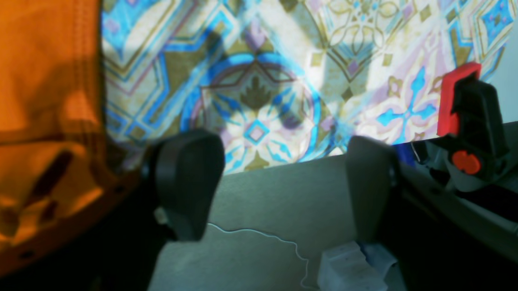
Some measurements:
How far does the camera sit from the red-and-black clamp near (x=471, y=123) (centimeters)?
19.5
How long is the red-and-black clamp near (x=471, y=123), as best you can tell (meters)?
0.090
